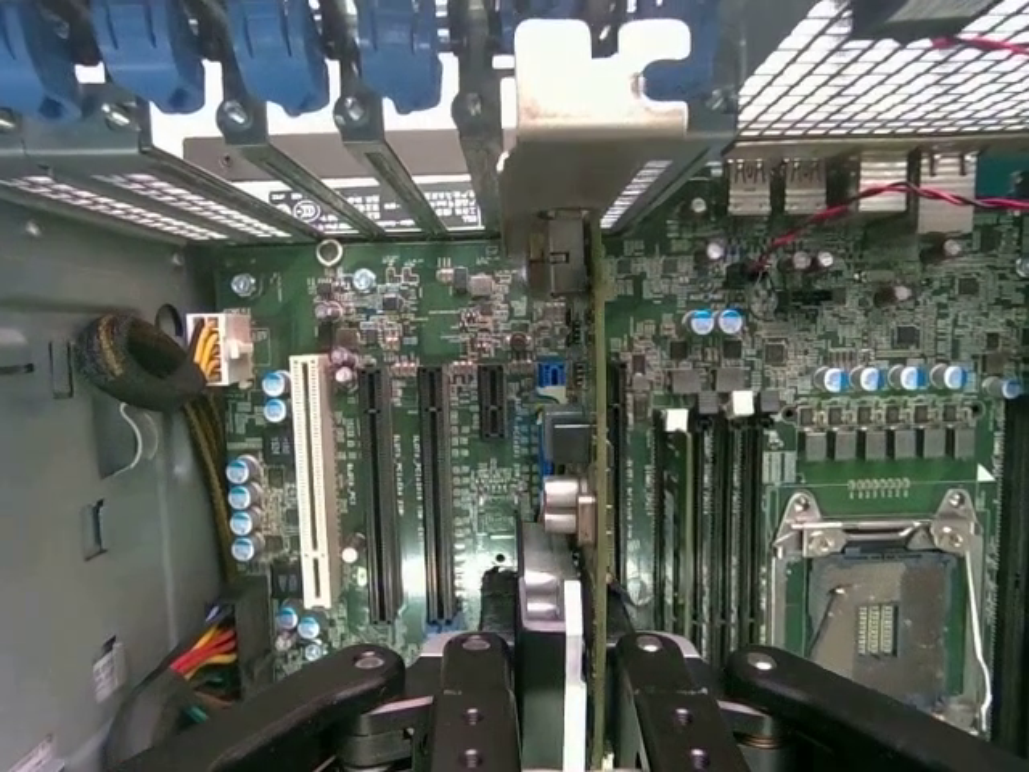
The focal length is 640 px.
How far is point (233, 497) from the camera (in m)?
0.214
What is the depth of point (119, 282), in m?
0.176
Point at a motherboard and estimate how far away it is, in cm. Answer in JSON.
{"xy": [801, 425], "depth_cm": 22.1}
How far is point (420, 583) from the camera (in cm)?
22.4
